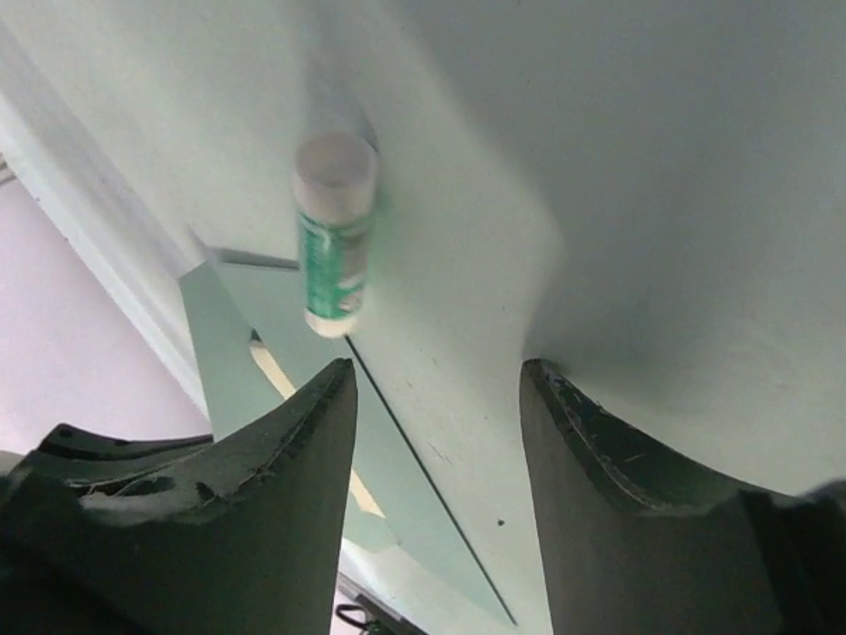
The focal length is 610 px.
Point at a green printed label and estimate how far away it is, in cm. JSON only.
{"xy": [333, 245], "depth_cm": 15.6}
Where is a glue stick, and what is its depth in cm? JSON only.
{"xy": [337, 157], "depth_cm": 14.2}
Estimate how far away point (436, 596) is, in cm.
42.4
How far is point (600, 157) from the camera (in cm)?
9.4
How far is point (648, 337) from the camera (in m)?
0.110
